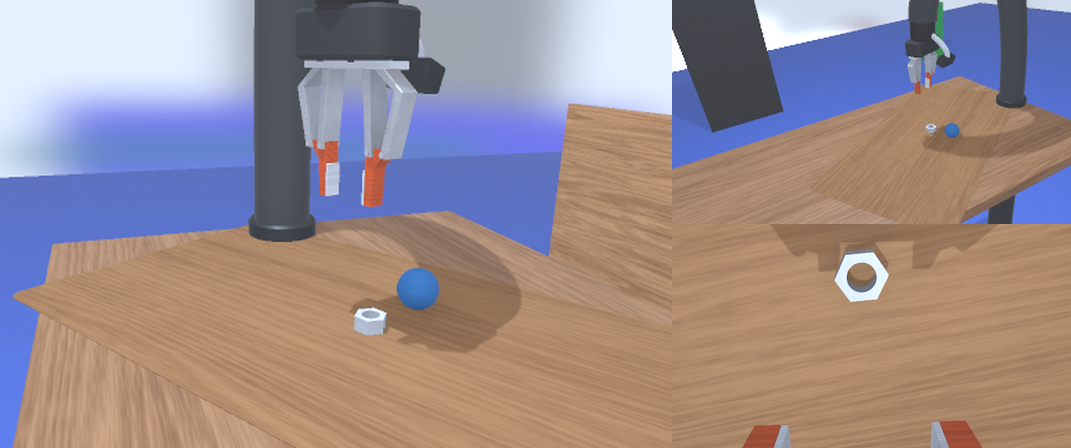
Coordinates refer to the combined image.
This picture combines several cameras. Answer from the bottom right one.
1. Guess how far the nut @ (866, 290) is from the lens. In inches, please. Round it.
Approximately 8 inches.
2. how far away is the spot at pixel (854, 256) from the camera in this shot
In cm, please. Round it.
Maybe 19 centimetres.
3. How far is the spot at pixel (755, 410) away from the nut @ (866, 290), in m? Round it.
~0.11 metres
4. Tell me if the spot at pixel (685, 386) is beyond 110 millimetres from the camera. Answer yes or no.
Yes
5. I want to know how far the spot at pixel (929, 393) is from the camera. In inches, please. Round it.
The spot at pixel (929, 393) sits about 9 inches away.
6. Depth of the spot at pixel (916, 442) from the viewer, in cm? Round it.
It's about 25 centimetres away.
